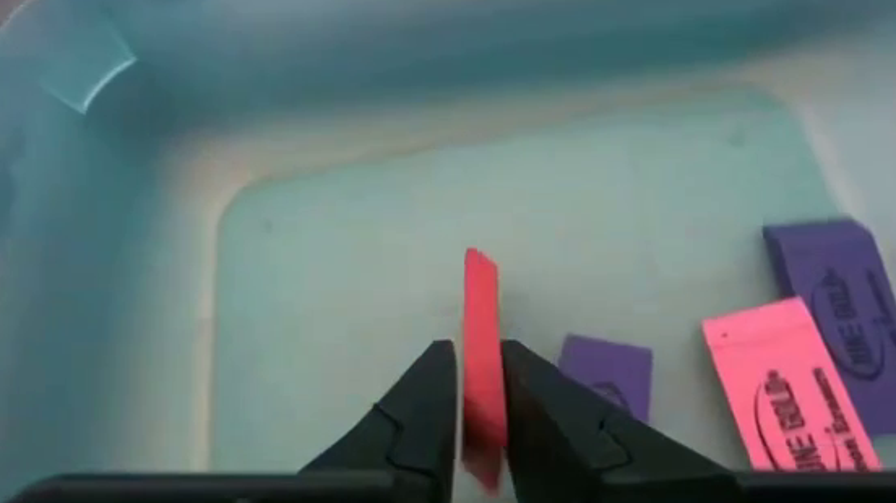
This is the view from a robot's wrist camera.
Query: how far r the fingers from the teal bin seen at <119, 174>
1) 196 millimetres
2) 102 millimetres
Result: 2
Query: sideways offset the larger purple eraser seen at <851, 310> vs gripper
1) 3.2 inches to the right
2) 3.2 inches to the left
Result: 1
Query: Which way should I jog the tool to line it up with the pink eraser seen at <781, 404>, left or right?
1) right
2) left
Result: 1
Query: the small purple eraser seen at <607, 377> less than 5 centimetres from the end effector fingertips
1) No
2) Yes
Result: 2
